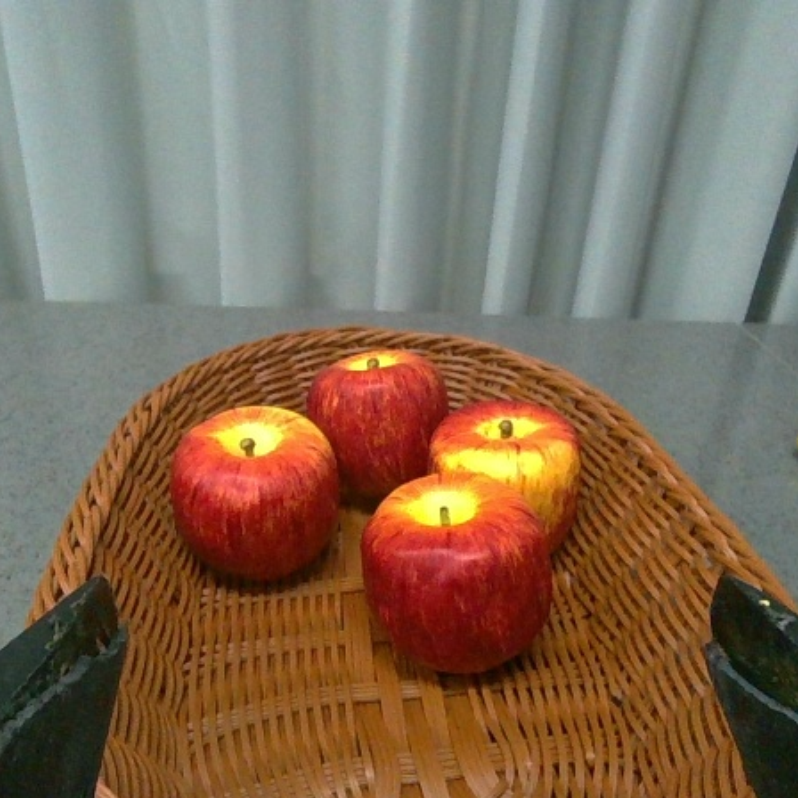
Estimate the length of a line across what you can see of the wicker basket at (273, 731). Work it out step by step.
Physical size ≈ 23.9 cm
Opposite edges: (36, 591), (784, 591)
Size in the image = 784 − 36 = 748 px
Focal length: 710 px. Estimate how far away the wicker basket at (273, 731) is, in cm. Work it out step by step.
Distance from the camera = focal length × physical size / size in the image = 710 × 23.9 / 748 = 22.7 cm
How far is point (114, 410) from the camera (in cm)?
46.9
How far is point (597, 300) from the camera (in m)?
0.64
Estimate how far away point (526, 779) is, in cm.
23.3
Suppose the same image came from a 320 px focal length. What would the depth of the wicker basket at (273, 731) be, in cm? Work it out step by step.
Distance from the camera = focal length × physical size / size in the image = 320 × 23.9 / 748 = 10.2 cm
